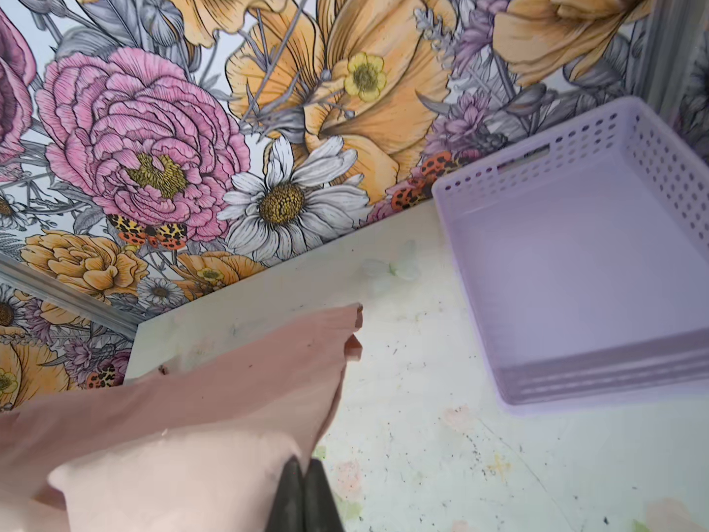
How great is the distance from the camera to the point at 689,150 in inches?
17.00

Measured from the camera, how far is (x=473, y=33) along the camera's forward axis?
1.552ft

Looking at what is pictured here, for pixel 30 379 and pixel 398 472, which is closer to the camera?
pixel 398 472

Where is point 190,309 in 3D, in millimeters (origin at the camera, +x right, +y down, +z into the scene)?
(-439, 108, 812)

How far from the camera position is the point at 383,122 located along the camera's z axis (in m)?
0.55

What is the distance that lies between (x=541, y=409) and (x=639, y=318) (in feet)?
0.59

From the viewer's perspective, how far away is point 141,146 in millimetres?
509

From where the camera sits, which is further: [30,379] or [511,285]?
[30,379]

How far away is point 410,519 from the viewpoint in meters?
0.42

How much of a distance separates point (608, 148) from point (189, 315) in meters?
0.87

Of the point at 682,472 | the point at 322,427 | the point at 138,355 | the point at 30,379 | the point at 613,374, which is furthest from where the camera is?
the point at 138,355

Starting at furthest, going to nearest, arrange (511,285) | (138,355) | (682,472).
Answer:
1. (138,355)
2. (511,285)
3. (682,472)

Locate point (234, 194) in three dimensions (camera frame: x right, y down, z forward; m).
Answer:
(-0.232, -0.125, 0.606)

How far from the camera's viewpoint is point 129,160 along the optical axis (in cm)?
52.3

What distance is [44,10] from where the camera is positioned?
367mm

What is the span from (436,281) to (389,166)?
20.6 centimetres

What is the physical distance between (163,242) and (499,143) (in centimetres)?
67.6

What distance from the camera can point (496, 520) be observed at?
389 millimetres

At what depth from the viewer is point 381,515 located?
0.43 metres

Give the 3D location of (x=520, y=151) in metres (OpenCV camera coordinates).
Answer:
(0.230, -0.151, 0.530)

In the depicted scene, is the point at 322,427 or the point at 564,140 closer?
the point at 322,427

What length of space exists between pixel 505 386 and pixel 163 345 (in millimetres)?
772

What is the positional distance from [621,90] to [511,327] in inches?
14.54
